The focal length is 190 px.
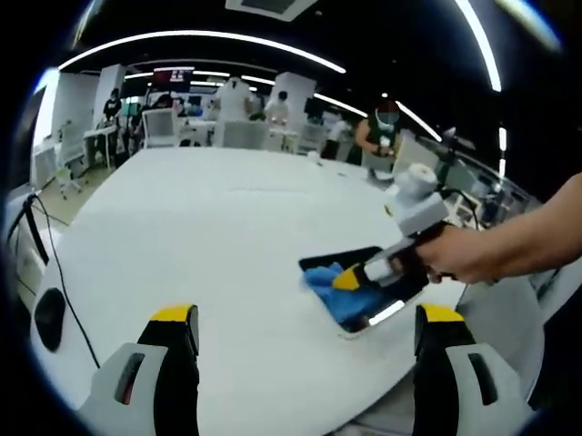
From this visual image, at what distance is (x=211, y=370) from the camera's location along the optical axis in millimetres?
143

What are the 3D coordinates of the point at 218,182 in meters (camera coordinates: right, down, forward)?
(-0.263, -0.128, 0.564)

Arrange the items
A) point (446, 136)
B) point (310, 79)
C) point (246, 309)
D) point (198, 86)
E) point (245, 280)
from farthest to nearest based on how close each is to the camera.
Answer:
1. point (310, 79)
2. point (198, 86)
3. point (446, 136)
4. point (245, 280)
5. point (246, 309)

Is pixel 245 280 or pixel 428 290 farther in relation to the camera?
pixel 428 290

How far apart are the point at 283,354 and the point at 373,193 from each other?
2.791ft

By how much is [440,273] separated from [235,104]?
2.547 m

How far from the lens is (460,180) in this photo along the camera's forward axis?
158.59 inches

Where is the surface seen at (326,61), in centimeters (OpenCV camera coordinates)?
(55.1, -356.9, 315.2)

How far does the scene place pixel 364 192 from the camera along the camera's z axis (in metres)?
0.860

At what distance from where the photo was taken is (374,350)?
207 millimetres

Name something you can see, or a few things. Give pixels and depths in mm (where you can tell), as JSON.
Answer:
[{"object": "black cable", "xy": [61, 276]}, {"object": "cloth", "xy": [340, 295], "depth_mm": 259}, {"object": "mirror", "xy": [373, 304]}]

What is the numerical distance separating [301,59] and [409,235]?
18.805ft

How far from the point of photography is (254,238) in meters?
0.365

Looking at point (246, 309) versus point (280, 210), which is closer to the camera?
point (246, 309)

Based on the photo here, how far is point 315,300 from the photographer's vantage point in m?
0.270

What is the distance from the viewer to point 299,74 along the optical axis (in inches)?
175.79

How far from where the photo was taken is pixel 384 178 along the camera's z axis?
3.384ft

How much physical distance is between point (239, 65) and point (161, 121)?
4381 millimetres
